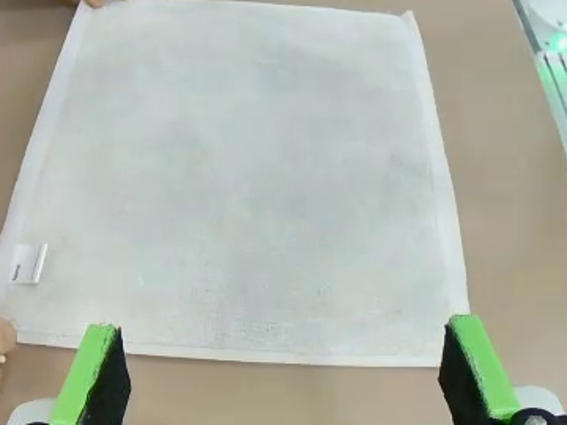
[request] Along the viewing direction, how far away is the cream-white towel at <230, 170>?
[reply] 432 mm
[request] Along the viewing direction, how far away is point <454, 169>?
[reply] 454 mm
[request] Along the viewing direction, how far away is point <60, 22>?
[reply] 507 mm
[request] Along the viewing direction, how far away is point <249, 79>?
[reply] 483 mm
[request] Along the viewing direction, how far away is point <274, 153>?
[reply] 446 mm
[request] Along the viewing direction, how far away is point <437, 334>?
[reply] 379 mm
